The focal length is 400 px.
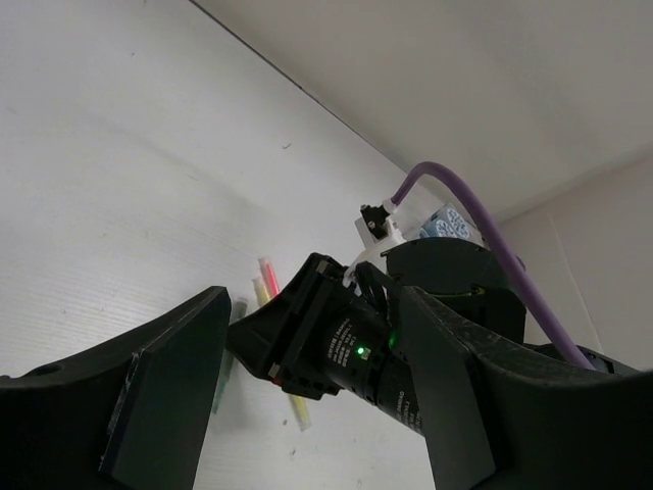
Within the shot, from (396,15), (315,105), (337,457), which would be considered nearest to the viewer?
(337,457)

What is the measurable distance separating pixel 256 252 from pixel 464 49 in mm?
446

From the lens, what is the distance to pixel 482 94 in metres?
0.658

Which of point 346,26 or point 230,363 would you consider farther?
point 346,26

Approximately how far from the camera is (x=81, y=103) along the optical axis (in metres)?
0.344

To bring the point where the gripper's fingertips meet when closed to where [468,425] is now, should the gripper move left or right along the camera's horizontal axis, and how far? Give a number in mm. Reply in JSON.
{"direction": "right", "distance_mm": 33}

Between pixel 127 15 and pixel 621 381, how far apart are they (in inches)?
20.81

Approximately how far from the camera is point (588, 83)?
25.11 inches

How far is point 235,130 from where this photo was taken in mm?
474

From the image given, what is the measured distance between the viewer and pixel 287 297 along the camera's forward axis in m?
0.300

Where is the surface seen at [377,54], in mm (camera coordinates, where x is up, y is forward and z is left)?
(296, 599, -72)

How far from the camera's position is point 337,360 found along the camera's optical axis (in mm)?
262

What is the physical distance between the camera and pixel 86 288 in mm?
288

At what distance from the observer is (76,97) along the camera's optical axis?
343 mm

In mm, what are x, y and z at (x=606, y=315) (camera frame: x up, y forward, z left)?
(-124, 753, -528)

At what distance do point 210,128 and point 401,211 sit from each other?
369mm

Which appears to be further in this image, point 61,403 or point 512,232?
point 512,232

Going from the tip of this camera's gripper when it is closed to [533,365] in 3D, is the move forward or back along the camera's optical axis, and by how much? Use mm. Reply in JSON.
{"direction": "back", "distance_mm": 76}

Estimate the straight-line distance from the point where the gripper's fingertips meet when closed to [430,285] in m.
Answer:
0.065

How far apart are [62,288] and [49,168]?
0.097 m

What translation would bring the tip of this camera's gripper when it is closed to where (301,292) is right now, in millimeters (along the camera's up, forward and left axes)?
(-13, 135, 14)

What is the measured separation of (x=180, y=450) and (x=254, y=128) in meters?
0.455

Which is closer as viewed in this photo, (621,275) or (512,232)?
(621,275)

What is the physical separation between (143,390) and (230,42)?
1.850ft

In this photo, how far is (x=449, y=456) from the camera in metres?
0.089

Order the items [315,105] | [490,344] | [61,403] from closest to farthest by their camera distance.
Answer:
[61,403], [490,344], [315,105]

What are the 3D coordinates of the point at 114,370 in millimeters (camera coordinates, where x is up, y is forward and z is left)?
(-22, 72, 39)
